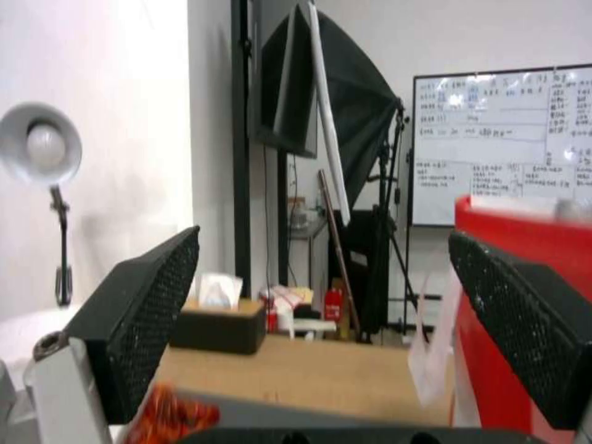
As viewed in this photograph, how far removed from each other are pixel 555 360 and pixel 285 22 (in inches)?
40.43

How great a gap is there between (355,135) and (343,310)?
168.3 cm

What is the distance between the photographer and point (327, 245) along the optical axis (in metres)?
2.608

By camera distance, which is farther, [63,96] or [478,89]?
[478,89]

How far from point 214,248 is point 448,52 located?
2.256m

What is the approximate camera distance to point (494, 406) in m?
0.242

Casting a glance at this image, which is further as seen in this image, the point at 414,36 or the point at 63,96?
the point at 414,36

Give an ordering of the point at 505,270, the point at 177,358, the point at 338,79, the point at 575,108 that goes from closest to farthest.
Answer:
the point at 505,270, the point at 177,358, the point at 338,79, the point at 575,108

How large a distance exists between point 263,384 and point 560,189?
247.6cm

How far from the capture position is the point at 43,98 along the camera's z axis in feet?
2.904

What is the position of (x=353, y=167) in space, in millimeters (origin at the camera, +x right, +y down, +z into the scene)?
(239, -174, 1250)

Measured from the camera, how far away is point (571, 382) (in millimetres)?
69

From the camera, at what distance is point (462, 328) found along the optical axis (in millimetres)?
286

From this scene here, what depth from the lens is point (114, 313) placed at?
75 millimetres

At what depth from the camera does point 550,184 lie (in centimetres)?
210.0

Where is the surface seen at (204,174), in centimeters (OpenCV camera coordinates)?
(-27.1, -10.7, 87.7)

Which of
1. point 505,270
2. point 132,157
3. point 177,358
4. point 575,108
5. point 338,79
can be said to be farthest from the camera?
point 575,108

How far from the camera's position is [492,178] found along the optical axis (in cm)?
217.3

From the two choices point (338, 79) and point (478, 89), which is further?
point (478, 89)

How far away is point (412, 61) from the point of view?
2380 millimetres

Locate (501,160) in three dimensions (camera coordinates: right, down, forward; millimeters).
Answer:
(1487, -342, 2148)

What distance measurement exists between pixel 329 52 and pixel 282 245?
0.679m

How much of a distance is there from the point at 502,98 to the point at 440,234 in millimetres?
871
